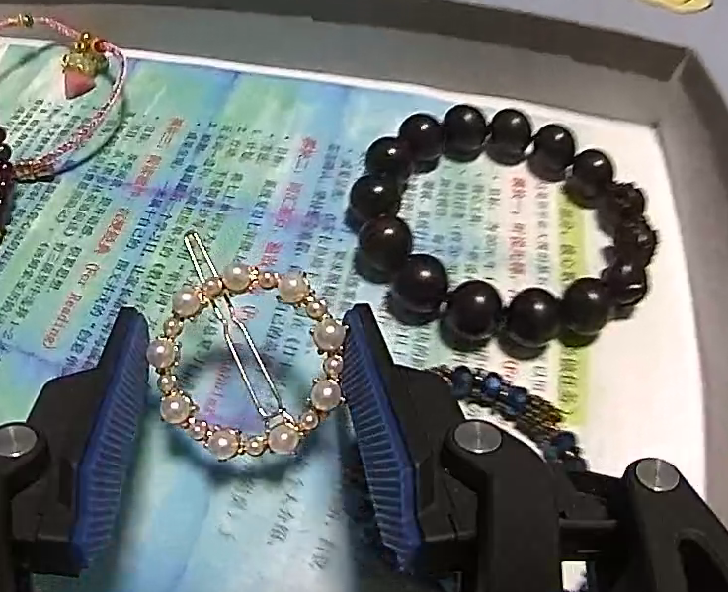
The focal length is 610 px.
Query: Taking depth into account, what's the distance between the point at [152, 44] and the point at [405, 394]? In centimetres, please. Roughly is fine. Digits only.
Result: 18
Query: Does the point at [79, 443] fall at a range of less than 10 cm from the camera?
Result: yes
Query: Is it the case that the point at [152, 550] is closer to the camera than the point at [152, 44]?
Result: yes
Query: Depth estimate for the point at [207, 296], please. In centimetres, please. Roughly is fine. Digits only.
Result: 13
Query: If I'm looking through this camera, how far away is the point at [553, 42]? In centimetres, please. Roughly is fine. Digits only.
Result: 18
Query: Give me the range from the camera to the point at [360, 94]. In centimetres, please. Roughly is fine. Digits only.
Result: 20
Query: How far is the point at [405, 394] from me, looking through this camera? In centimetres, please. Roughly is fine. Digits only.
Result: 9
